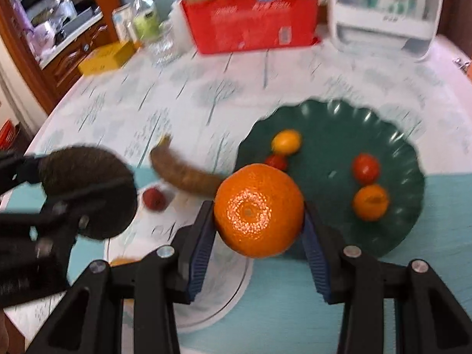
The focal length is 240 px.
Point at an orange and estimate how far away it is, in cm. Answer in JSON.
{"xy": [259, 211], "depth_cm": 9.9}
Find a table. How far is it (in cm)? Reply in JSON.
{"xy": [450, 227], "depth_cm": 21.4}
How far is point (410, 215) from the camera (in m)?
0.215
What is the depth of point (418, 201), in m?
0.222
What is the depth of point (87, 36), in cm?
125.1
